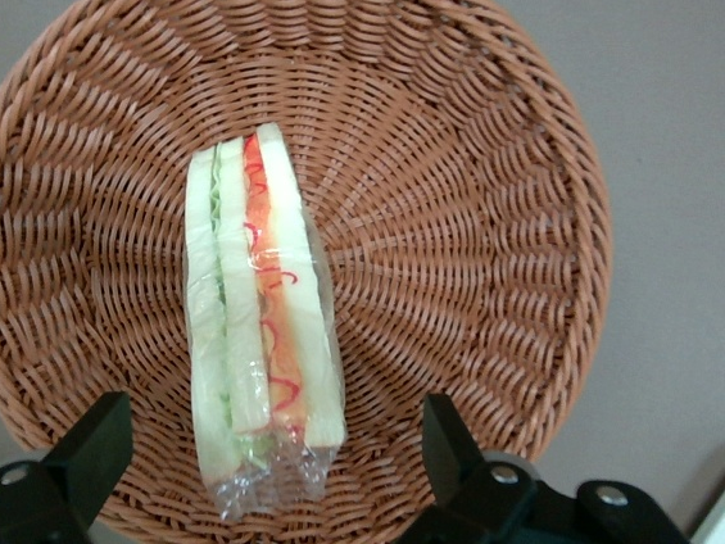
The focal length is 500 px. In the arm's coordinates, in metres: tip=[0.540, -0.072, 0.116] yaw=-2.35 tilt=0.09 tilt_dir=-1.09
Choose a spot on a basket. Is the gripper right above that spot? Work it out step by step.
Basket: at (454, 146)
Where the gripper would land: (280, 402)
Error right in the picture ≈ 0.088 m
Error up in the picture ≈ 0.093 m
Picture right, in the arm's axes = (cos(yaw), sin(yaw)) = (cos(-2.35), sin(-2.35)) = (-0.703, -0.711)
Picture up, in the arm's axes = (-sin(yaw), cos(yaw)) = (0.711, -0.703)
Move = error right × picture right + error up × picture up = 0.088 × (-0.703, -0.711) + 0.093 × (0.711, -0.703) = (0.004, -0.128) m
Target = tip + move = (0.540, -0.072) + (0.004, -0.128) = (0.544, -0.200) m
Distance to move = √(0.004² + (-0.128)²) = 0.128 m
Lined up (within 0.02 m)? 0.128 ≥ 0.02, so no
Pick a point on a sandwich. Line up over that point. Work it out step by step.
Sandwich: at (261, 314)
Where the gripper would land: (280, 402)
Error right in the picture ≈ -0.007 m
Error up in the picture ≈ 0.025 m
Picture right, in the arm's axes = (cos(yaw), sin(yaw)) = (cos(-2.35), sin(-2.35)) = (-0.703, -0.711)
Picture up, in the arm's axes = (-sin(yaw), cos(yaw)) = (0.711, -0.703)
Move = error right × picture right + error up × picture up = -0.007 × (-0.703, -0.711) + 0.025 × (0.711, -0.703) = (0.023, -0.013) m
Target = tip + move = (0.540, -0.072) + (0.023, -0.013) = (0.563, -0.085) m
Distance to move = √(0.023² + (-0.013)²) = 0.026 m
Lined up before moving (within 0.02 m)? 0.026 ≥ 0.02, so no
